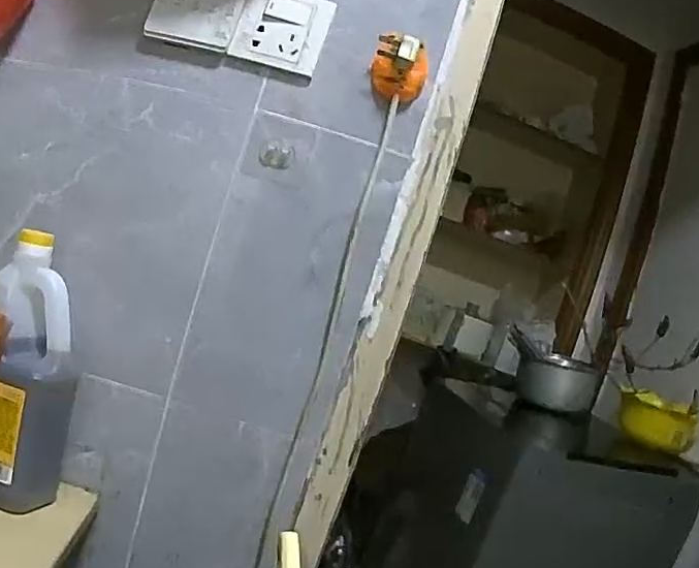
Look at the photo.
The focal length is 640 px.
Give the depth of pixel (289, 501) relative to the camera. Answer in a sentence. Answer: Along the camera's viewing axis, pixel (289, 501) is 62.3 centimetres out.
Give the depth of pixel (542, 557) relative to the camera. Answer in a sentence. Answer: Along the camera's viewing axis, pixel (542, 557) is 103.8 centimetres out.
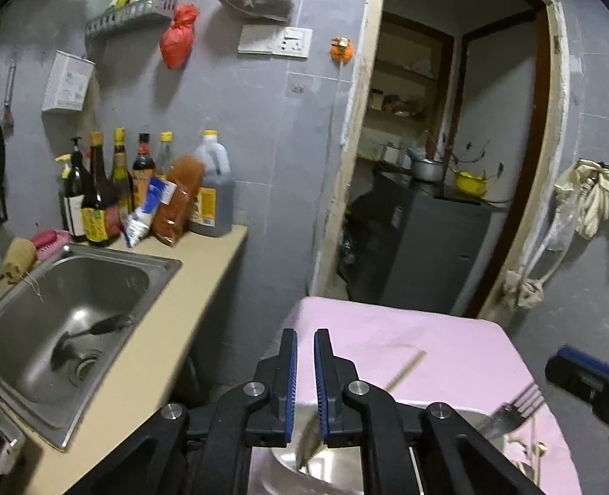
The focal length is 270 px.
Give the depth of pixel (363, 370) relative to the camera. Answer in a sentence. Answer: Along the camera's viewing axis, pixel (363, 370) is 32.4 centimetres out.
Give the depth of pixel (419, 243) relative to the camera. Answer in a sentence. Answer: Along the camera's viewing axis, pixel (419, 243) is 111.1 centimetres out.
